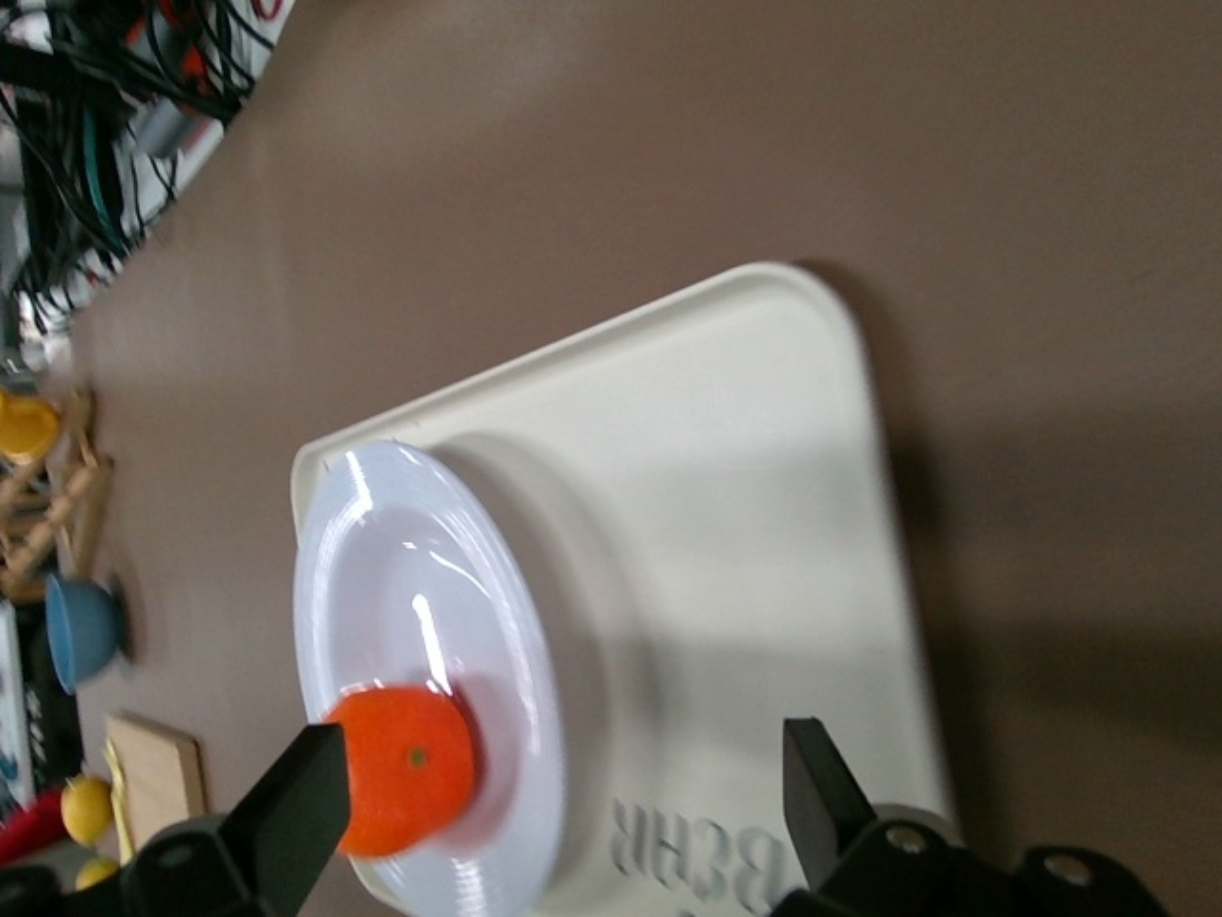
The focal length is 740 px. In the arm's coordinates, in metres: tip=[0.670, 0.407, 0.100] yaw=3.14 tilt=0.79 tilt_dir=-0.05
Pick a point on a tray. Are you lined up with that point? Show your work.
Tray: pixel (745, 556)
Where the gripper would land if lowered straight down: (801, 629)
Offset right in the image ~ -0.021 m
Offset up in the image ~ 0.020 m
Image right, in the arm's axes = (cos(yaw), sin(yaw)) = (cos(3.14), sin(3.14)) = (-1.000, 0.002)
Image up, in the arm's axes = (-sin(yaw), cos(yaw)) = (-0.002, -1.000)
Move = offset right * image right + offset up * image up = -0.021 * (-1.000, 0.002) + 0.020 * (-0.002, -1.000) = (0.021, -0.020) m
Goal = tip + move = (0.670, 0.407) + (0.021, -0.020) = (0.691, 0.387) m
Length of the move = sqrt(0.021**2 + (-0.020)**2) = 0.029 m
Lined up (within 0.02 m)? 0.029 >= 0.02, so no
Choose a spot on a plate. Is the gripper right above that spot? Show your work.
Plate: pixel (409, 612)
Where the gripper would land if lowered straight down: (801, 629)
Offset right in the image ~ -0.210 m
Offset up in the image ~ -0.031 m (as if seen from straight overhead; perspective puts the point's pixel above the landing spot)
Image right, in the arm's axes = (cos(yaw), sin(yaw)) = (cos(3.14), sin(3.14)) = (-1.000, 0.002)
Image up, in the arm's axes = (-sin(yaw), cos(yaw)) = (-0.002, -1.000)
Move = offset right * image right + offset up * image up = -0.210 * (-1.000, 0.002) + (-0.031) * (-0.002, -1.000) = (0.210, 0.031) m
Goal = tip + move = (0.670, 0.407) + (0.210, 0.031) = (0.880, 0.438) m
Length of the move = sqrt(0.210**2 + 0.031**2) = 0.212 m
Lined up (within 0.02 m)? 0.212 >= 0.02, so no
